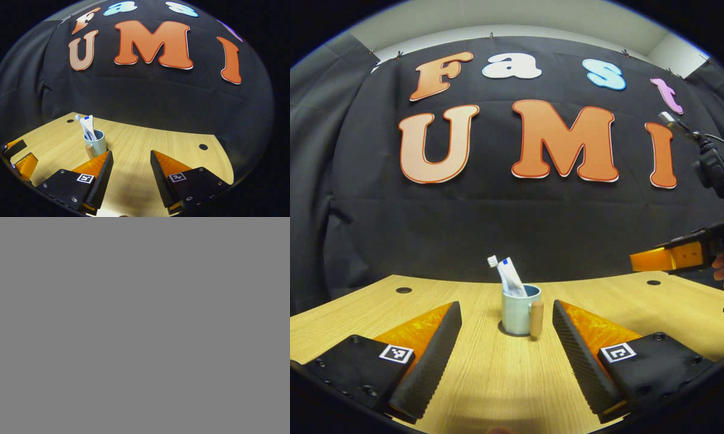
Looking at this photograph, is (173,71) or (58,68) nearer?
(173,71)

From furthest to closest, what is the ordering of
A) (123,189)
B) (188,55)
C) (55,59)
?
(55,59) > (188,55) > (123,189)

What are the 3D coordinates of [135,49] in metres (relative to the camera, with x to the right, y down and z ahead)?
(-0.027, -0.298, 0.366)

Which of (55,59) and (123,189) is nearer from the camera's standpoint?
(123,189)

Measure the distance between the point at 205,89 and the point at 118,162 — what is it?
0.49m

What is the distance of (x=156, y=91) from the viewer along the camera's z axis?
441mm

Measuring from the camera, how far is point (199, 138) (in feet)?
1.59

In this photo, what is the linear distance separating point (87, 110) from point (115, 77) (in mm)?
342

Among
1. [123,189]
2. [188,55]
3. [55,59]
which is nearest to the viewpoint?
[123,189]

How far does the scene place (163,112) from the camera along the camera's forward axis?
48.1cm

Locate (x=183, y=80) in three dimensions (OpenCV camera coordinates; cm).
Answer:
(16.5, -13.7, 38.8)

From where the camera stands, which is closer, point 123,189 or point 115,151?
point 123,189

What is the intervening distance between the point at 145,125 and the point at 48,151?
53.3 cm

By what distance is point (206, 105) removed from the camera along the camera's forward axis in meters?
0.40

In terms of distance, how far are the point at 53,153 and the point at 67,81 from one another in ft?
1.80

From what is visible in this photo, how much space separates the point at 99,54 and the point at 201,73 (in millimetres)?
483

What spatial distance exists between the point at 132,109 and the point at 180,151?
0.33m

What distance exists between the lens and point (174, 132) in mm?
533

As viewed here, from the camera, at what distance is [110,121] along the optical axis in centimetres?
58.5

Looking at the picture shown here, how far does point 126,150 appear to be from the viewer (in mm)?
383

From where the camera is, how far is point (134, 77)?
0.43 metres

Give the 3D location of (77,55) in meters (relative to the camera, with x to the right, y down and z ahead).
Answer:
(-0.377, -0.383, 0.419)

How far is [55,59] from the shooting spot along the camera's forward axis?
0.45m
